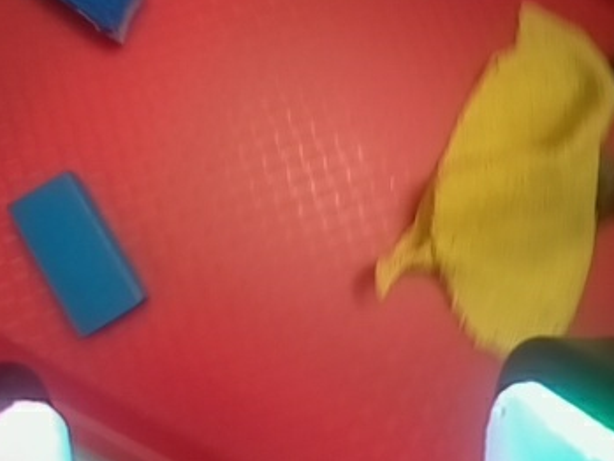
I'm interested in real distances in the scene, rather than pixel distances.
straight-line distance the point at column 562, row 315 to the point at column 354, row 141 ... 12.3 centimetres
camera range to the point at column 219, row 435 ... 25.1 centimetres
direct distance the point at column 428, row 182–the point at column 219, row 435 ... 14.6 centimetres
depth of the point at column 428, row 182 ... 27.2 centimetres
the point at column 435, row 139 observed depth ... 27.5 centimetres
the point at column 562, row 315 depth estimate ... 27.3 centimetres
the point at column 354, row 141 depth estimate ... 27.0 centimetres
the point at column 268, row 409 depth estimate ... 25.5 centimetres
